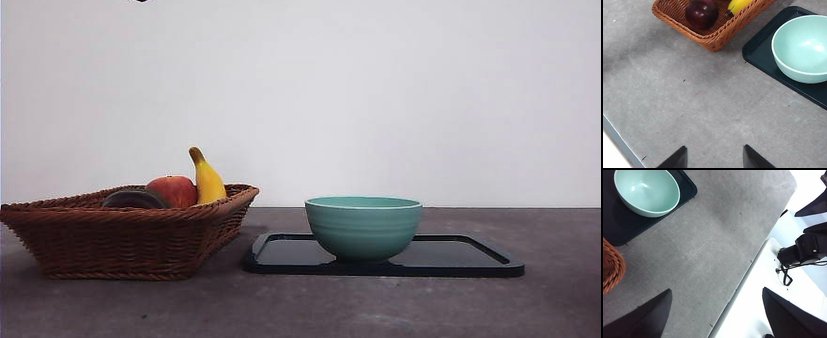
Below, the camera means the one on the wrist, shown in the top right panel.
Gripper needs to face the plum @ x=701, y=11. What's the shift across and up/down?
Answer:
0.024 m left, 0.075 m up.
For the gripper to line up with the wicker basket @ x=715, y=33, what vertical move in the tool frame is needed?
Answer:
0.039 m up.
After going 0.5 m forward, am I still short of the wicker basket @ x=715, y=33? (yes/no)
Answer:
No.
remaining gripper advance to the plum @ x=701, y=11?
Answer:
0.361 m.
